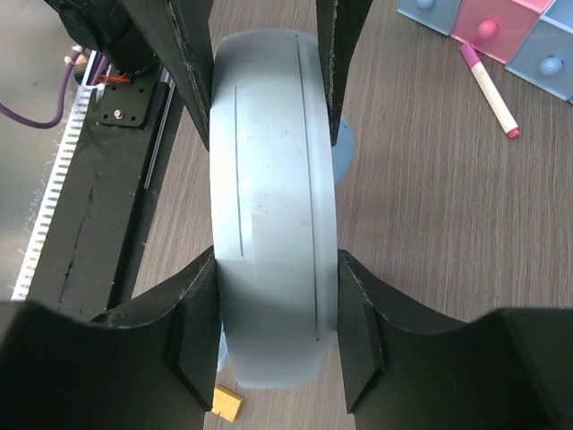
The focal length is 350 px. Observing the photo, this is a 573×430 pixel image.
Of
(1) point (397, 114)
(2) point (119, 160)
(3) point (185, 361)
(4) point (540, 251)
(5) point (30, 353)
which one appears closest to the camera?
(5) point (30, 353)

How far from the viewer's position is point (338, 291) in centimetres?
12.6

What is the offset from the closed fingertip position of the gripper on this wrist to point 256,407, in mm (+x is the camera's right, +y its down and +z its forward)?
(-29, 175, 199)

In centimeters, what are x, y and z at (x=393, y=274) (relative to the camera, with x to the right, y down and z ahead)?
(10.8, 6.1, 35.8)

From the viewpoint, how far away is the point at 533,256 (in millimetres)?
341

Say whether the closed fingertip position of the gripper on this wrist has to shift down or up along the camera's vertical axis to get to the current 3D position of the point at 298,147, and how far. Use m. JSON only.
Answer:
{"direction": "up", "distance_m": 0.041}

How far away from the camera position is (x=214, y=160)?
0.402 ft

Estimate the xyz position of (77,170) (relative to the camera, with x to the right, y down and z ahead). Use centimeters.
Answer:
(-26.8, -5.6, 44.3)

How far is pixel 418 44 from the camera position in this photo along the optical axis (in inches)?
16.26

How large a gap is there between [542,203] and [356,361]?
35.2cm

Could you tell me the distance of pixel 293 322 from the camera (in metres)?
0.127

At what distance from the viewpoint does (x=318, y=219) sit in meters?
0.120

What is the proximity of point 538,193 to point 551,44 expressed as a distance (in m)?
0.143

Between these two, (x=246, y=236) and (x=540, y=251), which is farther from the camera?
(x=540, y=251)

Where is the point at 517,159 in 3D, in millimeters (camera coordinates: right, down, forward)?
(241, -57, 364)

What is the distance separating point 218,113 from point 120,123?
37.6 centimetres

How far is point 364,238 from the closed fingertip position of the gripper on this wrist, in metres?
0.237

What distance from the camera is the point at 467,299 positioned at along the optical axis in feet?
1.119

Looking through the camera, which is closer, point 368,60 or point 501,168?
point 501,168

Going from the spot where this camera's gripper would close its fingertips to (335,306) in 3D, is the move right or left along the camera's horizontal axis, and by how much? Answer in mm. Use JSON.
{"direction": "right", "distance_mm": 20}

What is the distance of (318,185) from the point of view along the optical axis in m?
0.121

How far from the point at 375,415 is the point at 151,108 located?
1.494 ft

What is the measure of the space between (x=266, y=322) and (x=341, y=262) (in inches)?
1.37

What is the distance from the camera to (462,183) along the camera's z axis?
0.368 meters

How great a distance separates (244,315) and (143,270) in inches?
12.36

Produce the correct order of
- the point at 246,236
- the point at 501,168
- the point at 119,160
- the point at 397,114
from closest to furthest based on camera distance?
the point at 246,236, the point at 501,168, the point at 397,114, the point at 119,160

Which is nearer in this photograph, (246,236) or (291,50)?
(246,236)
